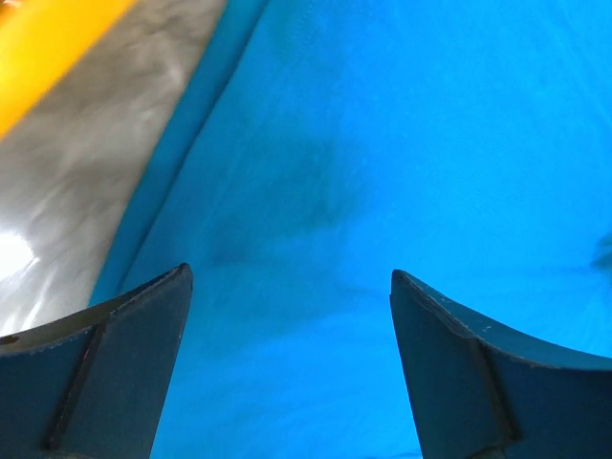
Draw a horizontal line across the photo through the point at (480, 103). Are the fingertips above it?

No

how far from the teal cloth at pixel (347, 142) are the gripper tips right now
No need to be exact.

About 3 in

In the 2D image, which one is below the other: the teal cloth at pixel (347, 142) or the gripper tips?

The gripper tips

